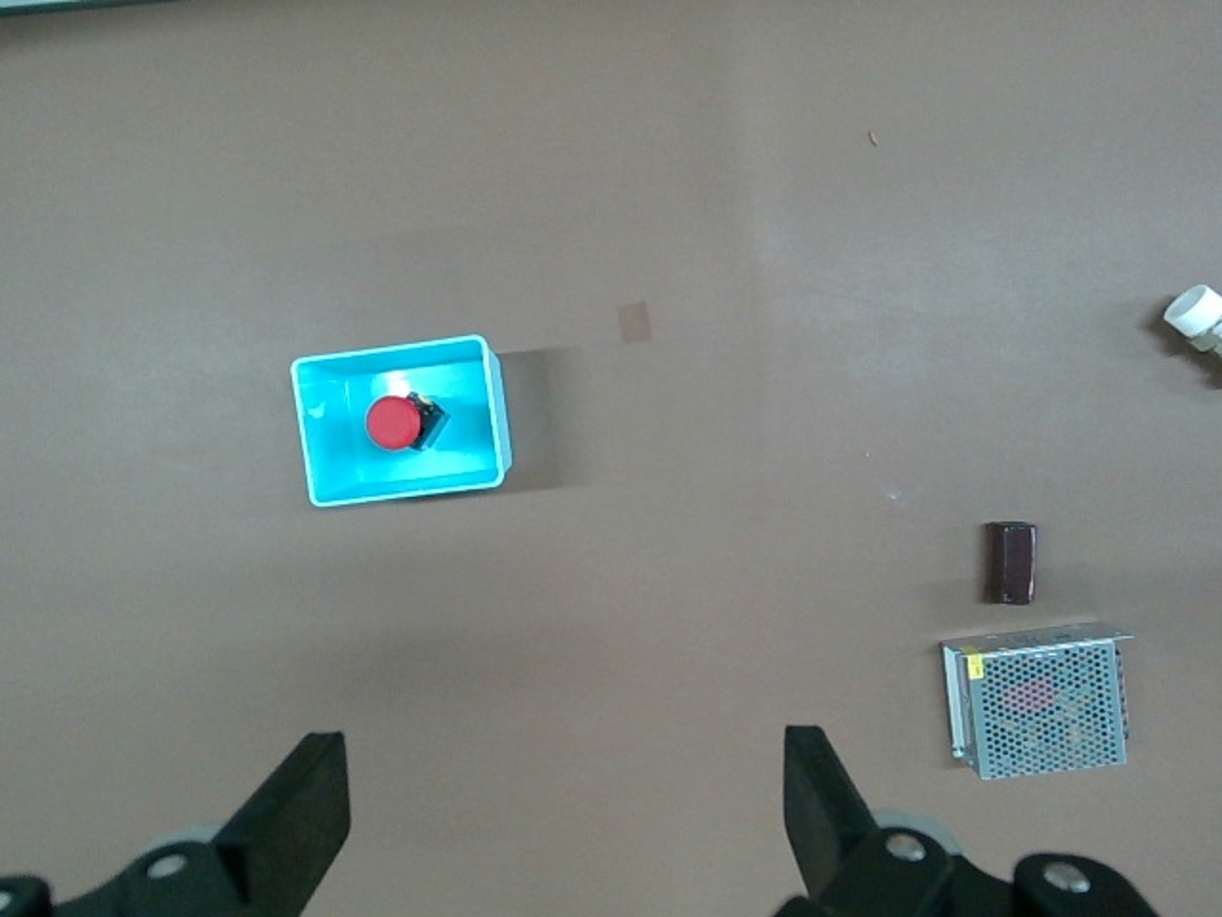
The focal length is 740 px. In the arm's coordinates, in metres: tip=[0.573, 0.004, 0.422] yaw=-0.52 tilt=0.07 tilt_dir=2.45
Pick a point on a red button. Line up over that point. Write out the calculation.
Red button: pixel (392, 421)
Going straight down, the gripper lands at: (641, 503)
Gap right in the image ~ -0.171 m
Gap up in the image ~ 0.069 m
Image right, in the arm's axes = (cos(yaw), sin(yaw)) = (cos(-0.52), sin(-0.52)) = (0.868, -0.497)
Image up, in the arm's axes = (-sin(yaw), cos(yaw)) = (0.497, 0.868)
Move = gap right * image right + gap up * image up = -0.171 * (0.868, -0.497) + 0.069 * (0.497, 0.868) = (-0.114, 0.145) m
Target = tip + move = (0.573, 0.004) + (-0.114, 0.145) = (0.459, 0.149) m
Distance to move = sqrt((-0.114)**2 + 0.145**2) = 0.184 m
Already lined up (within 0.02 m)? 0.184 >= 0.02, so no
